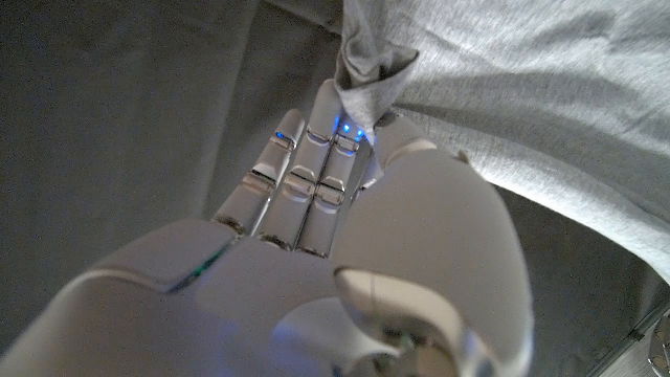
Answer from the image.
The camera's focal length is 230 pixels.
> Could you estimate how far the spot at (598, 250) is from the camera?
54.0 cm
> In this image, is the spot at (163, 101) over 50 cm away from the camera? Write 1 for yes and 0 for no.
0
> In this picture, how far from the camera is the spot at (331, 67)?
32.5 cm
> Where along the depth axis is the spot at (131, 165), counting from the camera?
33.6 cm
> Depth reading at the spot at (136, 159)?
33.4 cm
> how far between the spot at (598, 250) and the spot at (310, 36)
75.8 cm
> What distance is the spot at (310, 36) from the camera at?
31.1 cm
